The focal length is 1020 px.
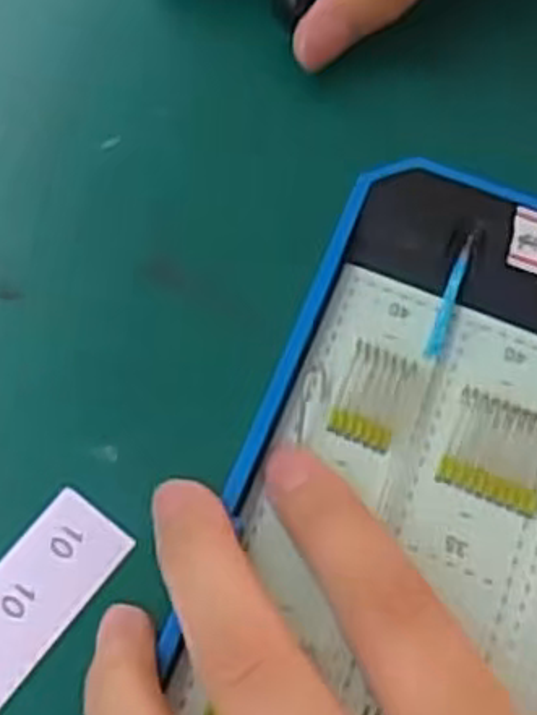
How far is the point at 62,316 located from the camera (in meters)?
0.228

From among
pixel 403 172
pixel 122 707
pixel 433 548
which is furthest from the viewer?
pixel 403 172

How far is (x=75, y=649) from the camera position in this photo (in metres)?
0.199

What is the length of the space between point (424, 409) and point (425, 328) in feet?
0.060

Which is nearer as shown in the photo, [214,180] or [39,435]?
[39,435]

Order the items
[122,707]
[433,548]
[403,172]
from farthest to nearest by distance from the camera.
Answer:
[403,172], [433,548], [122,707]

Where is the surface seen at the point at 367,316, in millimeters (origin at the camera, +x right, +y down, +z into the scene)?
(21, -9, 226)

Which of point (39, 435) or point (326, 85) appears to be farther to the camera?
point (326, 85)

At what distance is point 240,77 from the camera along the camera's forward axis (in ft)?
0.838

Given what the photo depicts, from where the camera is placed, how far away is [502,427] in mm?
215

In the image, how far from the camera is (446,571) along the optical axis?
0.678ft

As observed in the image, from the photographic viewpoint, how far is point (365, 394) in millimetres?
216

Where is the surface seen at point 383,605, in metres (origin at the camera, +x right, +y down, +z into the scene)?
(0.018, 0.039, 0.174)

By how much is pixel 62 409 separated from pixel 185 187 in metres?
0.063

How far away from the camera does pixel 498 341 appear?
0.741 feet

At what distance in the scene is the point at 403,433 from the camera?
21.4 centimetres

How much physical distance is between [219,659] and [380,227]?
106 mm

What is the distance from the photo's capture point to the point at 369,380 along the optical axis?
0.714ft

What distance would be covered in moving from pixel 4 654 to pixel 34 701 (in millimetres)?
10

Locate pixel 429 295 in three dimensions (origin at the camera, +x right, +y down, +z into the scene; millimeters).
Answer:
(35, -14, 228)

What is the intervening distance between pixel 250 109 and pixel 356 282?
56mm

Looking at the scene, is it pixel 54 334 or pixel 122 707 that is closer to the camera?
pixel 122 707

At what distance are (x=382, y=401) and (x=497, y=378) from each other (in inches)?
1.04
